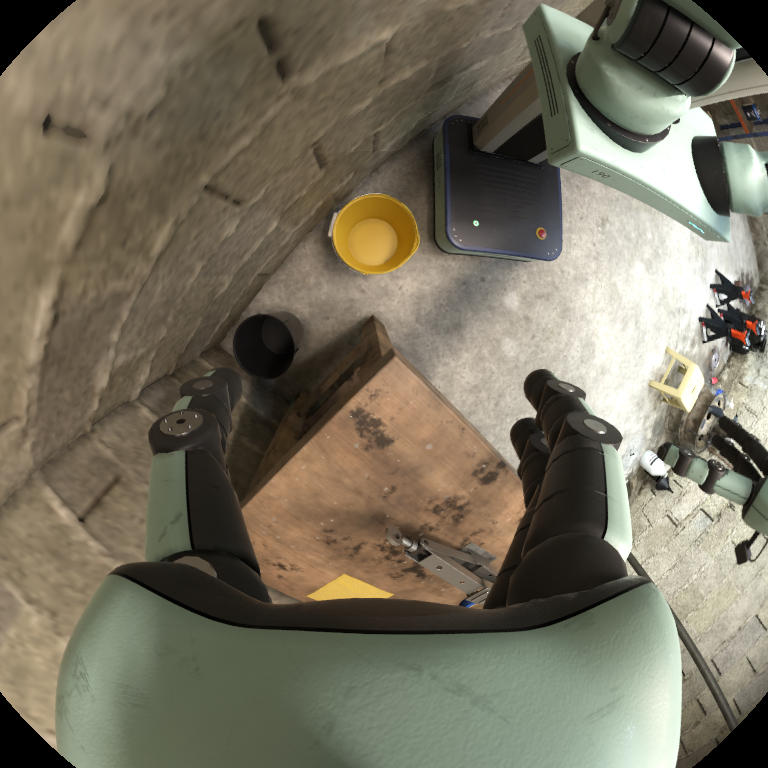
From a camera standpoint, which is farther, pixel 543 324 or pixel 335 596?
pixel 543 324

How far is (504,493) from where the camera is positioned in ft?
1.646

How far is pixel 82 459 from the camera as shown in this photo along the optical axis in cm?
40.2

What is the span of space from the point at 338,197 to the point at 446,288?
59.0 cm

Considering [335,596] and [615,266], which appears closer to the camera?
[335,596]

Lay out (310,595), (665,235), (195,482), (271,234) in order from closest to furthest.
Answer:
1. (195,482)
2. (310,595)
3. (271,234)
4. (665,235)

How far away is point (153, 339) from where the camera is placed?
1.869 feet

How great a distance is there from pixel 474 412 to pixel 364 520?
41.78 inches

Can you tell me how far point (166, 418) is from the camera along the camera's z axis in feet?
0.271

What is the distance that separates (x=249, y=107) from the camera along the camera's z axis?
25.2 cm

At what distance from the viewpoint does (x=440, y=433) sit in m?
0.443

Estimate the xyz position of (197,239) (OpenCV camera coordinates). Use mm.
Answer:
(-362, -280, 449)

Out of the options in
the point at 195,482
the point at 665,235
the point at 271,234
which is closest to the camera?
the point at 195,482

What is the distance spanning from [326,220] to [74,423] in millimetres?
1115

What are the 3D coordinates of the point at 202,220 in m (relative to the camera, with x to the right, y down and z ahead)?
(-0.331, -0.298, 0.413)

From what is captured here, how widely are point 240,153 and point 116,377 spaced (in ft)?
1.788

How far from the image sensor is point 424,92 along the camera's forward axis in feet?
1.860

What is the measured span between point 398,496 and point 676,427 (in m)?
2.516

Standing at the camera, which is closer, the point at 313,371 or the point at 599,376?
the point at 313,371

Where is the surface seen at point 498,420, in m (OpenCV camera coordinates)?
(0.598, 0.191, 1.463)

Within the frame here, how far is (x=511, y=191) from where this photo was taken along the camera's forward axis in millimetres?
842

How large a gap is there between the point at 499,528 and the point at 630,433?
1.876 metres

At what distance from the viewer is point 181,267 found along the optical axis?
472 millimetres
